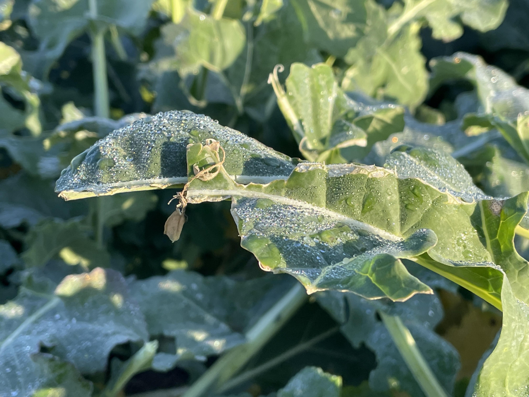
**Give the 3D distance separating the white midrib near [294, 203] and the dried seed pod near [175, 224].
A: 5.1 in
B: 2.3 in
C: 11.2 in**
B: 2.3 in

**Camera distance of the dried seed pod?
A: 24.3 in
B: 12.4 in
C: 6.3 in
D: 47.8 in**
B: 12.4 in

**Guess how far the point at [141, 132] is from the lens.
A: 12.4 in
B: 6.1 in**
A: 12.4 in

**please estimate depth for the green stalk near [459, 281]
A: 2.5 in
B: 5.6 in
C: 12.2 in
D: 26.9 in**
C: 12.2 in

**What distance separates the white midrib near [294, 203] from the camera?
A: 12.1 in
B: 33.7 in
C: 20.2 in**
A: 12.1 in

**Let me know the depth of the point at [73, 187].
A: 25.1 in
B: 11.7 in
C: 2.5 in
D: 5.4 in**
B: 11.7 in

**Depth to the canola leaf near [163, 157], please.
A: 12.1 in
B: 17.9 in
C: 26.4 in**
A: 12.1 in

